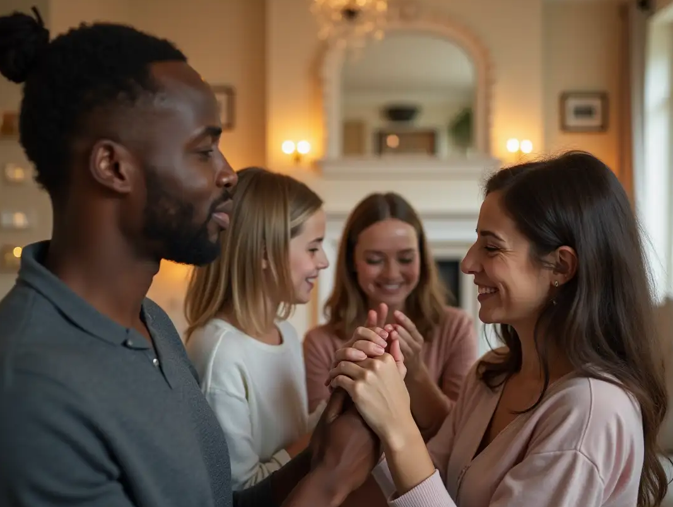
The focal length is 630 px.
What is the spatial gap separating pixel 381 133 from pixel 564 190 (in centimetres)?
413

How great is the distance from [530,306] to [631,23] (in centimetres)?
451

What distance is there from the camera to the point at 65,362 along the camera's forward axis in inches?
25.0

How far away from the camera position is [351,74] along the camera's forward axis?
5.12m

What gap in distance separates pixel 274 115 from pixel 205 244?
4.39 metres

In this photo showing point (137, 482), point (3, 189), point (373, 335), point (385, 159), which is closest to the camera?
point (137, 482)

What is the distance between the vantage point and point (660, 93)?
4.81 m

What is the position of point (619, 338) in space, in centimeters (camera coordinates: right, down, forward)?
(49, 15, 108)

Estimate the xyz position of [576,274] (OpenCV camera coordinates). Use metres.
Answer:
(0.42, 0.04, 1.09)

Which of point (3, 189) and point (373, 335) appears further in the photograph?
point (3, 189)

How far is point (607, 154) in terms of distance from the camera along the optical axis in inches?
203

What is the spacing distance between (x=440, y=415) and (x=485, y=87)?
396cm

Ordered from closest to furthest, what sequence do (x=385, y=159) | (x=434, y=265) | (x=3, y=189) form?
(x=434, y=265) → (x=3, y=189) → (x=385, y=159)

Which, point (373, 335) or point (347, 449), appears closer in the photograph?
point (347, 449)

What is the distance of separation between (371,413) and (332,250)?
156 inches

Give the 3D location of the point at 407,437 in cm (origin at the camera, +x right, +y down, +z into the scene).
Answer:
(12, 30, 102)

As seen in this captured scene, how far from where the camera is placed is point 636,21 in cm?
475

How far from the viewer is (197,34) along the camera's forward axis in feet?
17.2

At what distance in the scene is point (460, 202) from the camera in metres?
4.98

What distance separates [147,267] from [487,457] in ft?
2.27

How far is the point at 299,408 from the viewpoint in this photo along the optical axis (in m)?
1.48

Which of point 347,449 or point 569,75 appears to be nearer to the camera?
point 347,449

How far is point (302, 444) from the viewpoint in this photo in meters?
1.40
